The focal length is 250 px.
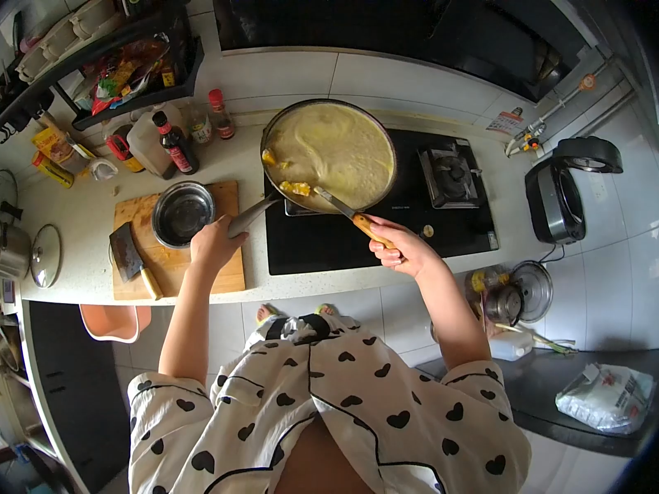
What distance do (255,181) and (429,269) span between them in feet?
1.64

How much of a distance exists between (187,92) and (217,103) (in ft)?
0.54

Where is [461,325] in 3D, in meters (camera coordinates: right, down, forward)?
(0.204, 0.120, 0.336)

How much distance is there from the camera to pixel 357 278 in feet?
2.13

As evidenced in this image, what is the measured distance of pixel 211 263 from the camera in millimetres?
361

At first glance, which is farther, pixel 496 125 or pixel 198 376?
pixel 496 125

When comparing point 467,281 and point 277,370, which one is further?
point 467,281

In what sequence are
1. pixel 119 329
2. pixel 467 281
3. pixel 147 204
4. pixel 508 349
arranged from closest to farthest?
pixel 147 204
pixel 119 329
pixel 508 349
pixel 467 281

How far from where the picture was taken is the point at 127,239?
527mm

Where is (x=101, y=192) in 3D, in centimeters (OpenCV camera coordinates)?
(-70.8, -16.9, 53.4)

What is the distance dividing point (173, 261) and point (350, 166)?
19.64 inches

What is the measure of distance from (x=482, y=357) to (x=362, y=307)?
40.87 inches

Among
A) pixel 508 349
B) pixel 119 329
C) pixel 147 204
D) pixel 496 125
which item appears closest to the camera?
pixel 147 204

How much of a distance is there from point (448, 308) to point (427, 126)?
68.6 centimetres

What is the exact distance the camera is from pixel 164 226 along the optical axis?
552 millimetres

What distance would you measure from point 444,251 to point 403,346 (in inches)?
32.76

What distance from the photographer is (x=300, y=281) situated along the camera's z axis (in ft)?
2.05

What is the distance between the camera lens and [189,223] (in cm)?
58.2

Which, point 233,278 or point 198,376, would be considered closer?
point 198,376

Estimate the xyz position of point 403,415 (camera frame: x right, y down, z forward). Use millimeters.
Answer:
(79, 171, 208)

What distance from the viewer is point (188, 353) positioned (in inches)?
11.71

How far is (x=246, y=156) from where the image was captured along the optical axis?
0.67m

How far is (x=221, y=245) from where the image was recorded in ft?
1.28
